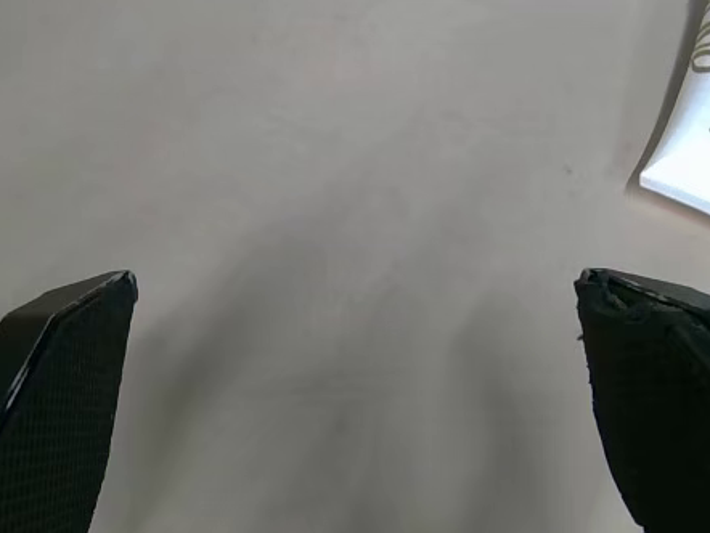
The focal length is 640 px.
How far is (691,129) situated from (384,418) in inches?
5.24

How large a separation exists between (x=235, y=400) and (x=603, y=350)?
79 millimetres

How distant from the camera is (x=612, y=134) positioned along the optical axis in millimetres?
207

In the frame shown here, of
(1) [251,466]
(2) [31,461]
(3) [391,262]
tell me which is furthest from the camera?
(3) [391,262]

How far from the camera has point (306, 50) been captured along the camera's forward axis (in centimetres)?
21.6

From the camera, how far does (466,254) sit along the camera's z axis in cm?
17.4

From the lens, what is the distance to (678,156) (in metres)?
0.195

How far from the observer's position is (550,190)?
0.190 metres

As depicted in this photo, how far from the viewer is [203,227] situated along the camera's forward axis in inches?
6.67

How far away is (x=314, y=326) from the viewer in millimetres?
156

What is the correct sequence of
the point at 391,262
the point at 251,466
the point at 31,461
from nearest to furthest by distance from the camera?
the point at 31,461, the point at 251,466, the point at 391,262

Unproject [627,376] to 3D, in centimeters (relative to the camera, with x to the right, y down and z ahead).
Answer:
(3.6, 1.4, 8.7)

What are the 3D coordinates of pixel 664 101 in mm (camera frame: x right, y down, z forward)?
(104, -56, 219)

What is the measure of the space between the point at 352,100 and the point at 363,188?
38mm

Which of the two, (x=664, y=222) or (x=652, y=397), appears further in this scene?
(x=664, y=222)

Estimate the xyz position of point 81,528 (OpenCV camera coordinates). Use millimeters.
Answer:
(-33, 32, 75)

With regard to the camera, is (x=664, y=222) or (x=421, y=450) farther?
(x=664, y=222)

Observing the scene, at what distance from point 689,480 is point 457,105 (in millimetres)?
155

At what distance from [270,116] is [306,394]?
0.308 ft

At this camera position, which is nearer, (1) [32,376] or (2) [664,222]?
(1) [32,376]

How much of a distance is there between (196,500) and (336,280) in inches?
2.58

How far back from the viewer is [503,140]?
0.201 m

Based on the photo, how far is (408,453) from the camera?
13.8 cm
